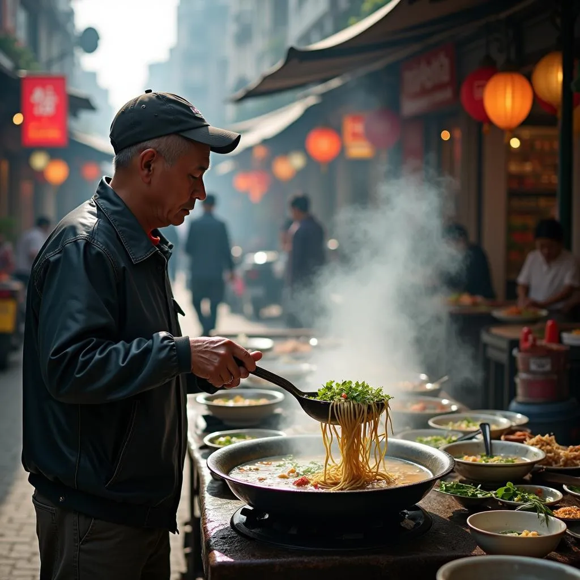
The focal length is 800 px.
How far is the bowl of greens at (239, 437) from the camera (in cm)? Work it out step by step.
Opposite edges: (207, 447), (281, 431)
True size ≈ 36.5 cm
Apparent size = sqrt((281 - 207)^2 + (447 - 431)^2) = 76 px
Distance from the camera = focal length * true size / apparent size = 800 * 36.5 / 76 = 384.2 cm
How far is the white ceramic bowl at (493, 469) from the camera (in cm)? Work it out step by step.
Opposite edges: (443, 450), (544, 453)
True size ≈ 38.8 cm
Apparent size = sqrt((544 - 443)^2 + (453 - 450)^2) = 101 px
Distance from the camera = focal length * true size / apparent size = 800 * 38.8 / 101 = 307.3 cm
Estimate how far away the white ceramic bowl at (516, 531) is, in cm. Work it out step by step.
Opposite edges: (467, 524), (565, 532)
True size ≈ 30.1 cm
Apparent size = sqrt((565 - 467)^2 + (532 - 524)^2) = 98 px
Distance from the camera = focal length * true size / apparent size = 800 * 30.1 / 98 = 245.7 cm
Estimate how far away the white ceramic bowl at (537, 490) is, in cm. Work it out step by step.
Opposite edges: (498, 499), (563, 497)
True size ≈ 23.4 cm
Apparent size = sqrt((563 - 498)^2 + (499 - 497)^2) = 65 px
Distance from the camera = focal length * true size / apparent size = 800 * 23.4 / 65 = 288.0 cm
